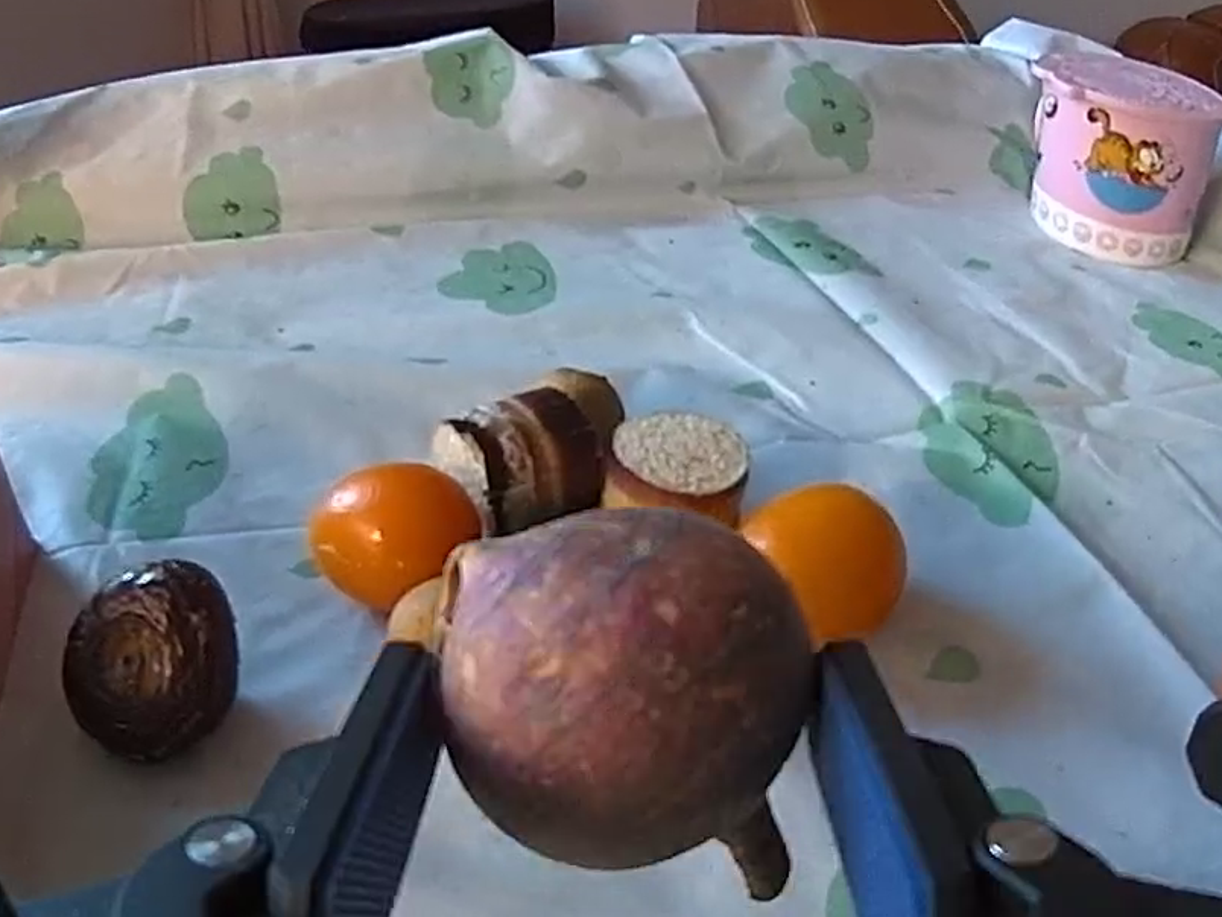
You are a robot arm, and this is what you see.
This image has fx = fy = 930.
If the camera panned left, would the pink cartoon cup @ (x=1120, y=164)'s distance from the centre of the view grow?
[A] no
[B] yes

[B]

If a hook dragged the pink cartoon cup @ (x=1120, y=164) horizontally until it lined up with the picture's centre, would it move left or right?
[A] right
[B] left

[B]

Adding atmospheric haze in post, where far objects fade toward gray, which of the pink cartoon cup @ (x=1120, y=164) or the round brownish-purple fruit @ (x=631, y=710) would keep more of its original color?
[A] the pink cartoon cup
[B] the round brownish-purple fruit

[B]

Taking horizontal pixel position as a number rising toward the right, does the round brownish-purple fruit @ (x=631, y=710) score lower than the dark wrinkled fruit @ (x=154, y=657)?
[A] yes
[B] no

[B]

With x increasing to the right across the image, is the x-coordinate of the dark wrinkled fruit @ (x=154, y=657) greater than that of the round brownish-purple fruit @ (x=631, y=710)?
[A] yes
[B] no

[B]

